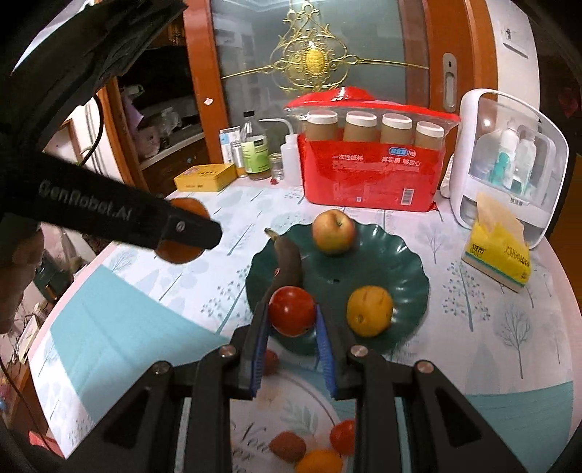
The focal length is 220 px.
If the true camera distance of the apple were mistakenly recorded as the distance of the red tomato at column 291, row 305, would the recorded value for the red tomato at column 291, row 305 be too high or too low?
Too high.
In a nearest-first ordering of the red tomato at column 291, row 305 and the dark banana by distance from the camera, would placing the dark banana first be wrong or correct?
Wrong.
